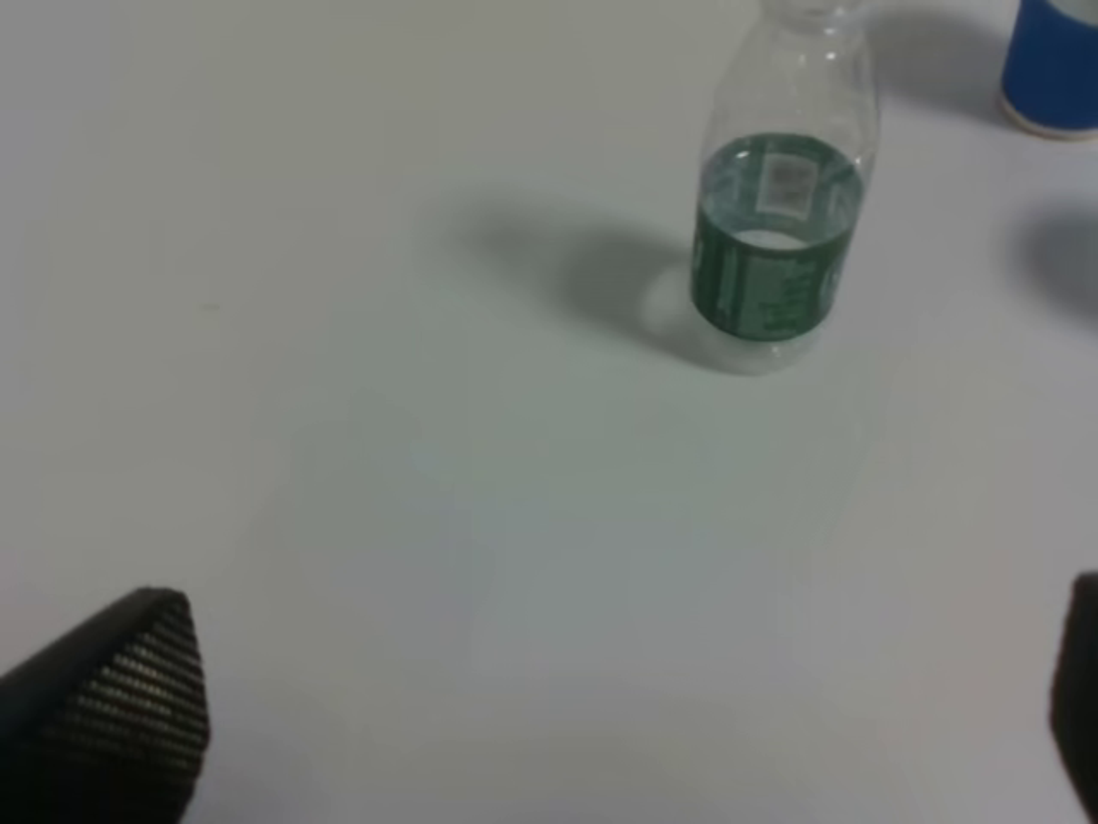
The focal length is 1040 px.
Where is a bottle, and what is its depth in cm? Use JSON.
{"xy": [791, 145], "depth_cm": 34.2}
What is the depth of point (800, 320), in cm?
39.1
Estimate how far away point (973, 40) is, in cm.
54.8
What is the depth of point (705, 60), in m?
0.538
